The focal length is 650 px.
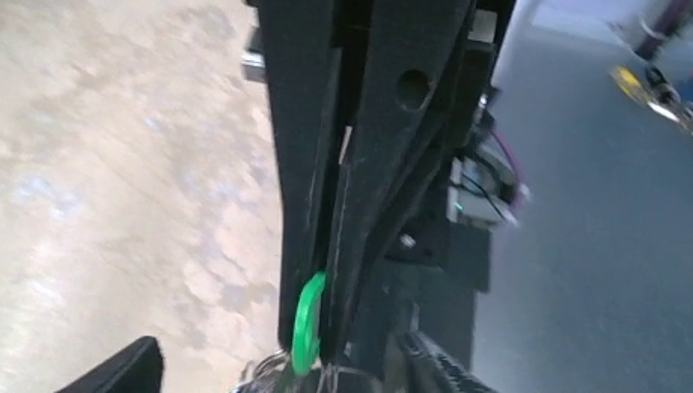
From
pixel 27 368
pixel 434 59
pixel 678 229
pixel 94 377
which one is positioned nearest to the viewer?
pixel 94 377

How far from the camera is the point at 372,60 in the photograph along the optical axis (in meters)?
0.15

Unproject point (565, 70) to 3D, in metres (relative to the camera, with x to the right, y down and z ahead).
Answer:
(0.245, -0.141, 0.751)

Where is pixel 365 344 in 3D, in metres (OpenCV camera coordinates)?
(0.015, 0.120, 0.523)

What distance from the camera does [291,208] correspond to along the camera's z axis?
0.17 meters

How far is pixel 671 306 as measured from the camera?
0.59 metres

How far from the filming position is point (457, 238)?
1.950 ft

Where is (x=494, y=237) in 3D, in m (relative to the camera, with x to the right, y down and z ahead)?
(0.135, 0.038, 0.603)

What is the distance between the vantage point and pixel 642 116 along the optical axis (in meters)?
0.73

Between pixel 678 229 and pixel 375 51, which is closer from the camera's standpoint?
pixel 375 51

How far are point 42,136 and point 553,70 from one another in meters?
0.54

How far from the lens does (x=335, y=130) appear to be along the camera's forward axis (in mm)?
167

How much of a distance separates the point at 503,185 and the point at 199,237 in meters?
0.29

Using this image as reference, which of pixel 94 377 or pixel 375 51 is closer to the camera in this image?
pixel 94 377

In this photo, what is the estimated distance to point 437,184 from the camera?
0.62 meters

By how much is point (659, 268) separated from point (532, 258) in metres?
0.12

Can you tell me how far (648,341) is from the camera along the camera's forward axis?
22.41 inches

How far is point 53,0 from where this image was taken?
68.1 centimetres

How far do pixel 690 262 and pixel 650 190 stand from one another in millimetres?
83

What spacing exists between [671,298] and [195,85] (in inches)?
19.45

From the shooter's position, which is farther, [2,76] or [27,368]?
[2,76]

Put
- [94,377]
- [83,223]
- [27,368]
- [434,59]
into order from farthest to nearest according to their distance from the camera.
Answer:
[83,223] > [27,368] > [434,59] > [94,377]

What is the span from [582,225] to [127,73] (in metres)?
0.47
